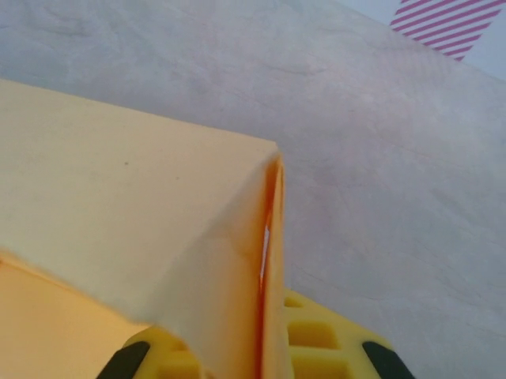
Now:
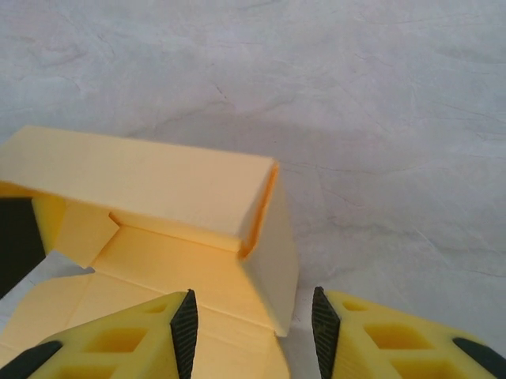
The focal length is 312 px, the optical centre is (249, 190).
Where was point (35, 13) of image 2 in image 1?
out of view
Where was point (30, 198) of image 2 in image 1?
out of view
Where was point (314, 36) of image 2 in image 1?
[327, 126]
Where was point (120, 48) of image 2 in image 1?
[130, 47]
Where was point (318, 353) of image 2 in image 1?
on the gripper
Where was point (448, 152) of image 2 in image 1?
[415, 295]
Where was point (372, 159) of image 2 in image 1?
[347, 275]
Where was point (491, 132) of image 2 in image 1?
[455, 288]
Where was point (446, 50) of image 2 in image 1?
[436, 192]
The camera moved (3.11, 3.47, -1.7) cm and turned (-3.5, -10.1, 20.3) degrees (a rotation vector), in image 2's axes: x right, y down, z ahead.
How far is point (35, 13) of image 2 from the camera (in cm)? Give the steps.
Match in image 1: out of view, so can't triangulate
Depth ≈ 41.8 cm
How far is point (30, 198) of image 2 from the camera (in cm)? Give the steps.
Match in image 1: out of view, so can't triangulate
Depth ≈ 15.4 cm
